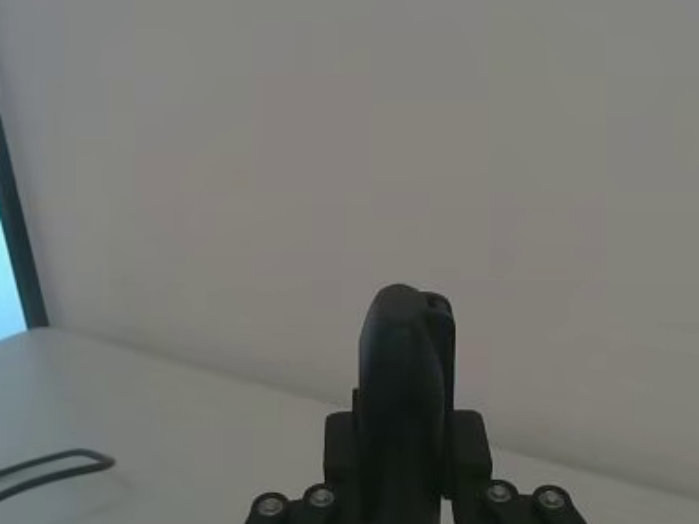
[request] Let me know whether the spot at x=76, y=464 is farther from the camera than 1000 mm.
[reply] No
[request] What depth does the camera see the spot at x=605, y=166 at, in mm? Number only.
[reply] 412
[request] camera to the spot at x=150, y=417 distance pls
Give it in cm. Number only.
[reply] 55.6
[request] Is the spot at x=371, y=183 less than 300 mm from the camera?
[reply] No
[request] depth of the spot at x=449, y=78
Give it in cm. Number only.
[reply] 45.2
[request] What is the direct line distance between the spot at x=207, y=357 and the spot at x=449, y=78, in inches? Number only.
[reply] 13.7
